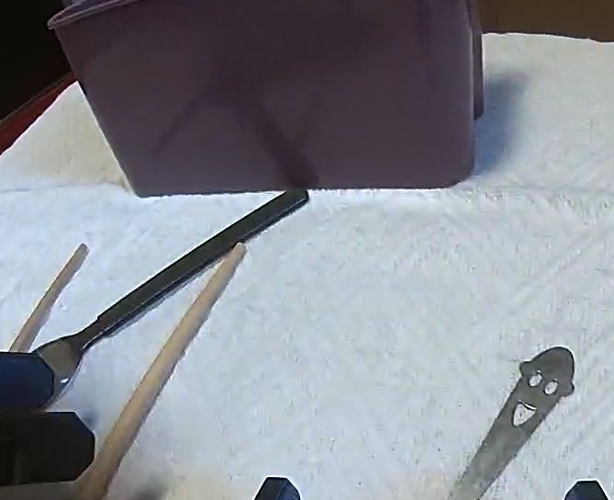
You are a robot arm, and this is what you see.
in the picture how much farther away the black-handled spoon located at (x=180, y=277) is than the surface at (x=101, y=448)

5.0 cm

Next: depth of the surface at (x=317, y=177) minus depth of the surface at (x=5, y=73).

-180.1 cm

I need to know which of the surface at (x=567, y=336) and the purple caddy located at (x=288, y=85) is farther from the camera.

the purple caddy located at (x=288, y=85)

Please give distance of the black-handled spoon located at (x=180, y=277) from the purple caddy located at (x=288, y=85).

8.9 cm

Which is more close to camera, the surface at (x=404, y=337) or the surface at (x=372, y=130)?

the surface at (x=404, y=337)

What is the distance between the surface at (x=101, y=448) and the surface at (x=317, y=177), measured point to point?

14.2 cm

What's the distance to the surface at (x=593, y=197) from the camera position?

20.7 cm

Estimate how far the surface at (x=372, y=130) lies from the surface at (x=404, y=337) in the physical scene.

8.7 cm

